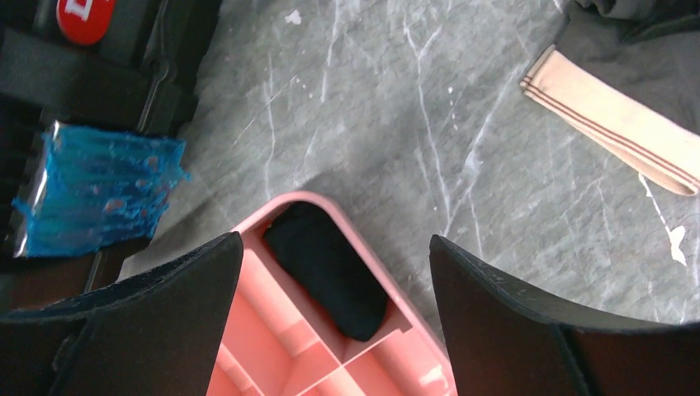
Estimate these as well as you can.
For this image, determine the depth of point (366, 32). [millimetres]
281 mm

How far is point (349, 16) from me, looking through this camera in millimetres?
280 mm

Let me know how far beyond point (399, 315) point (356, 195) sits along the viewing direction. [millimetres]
52 mm

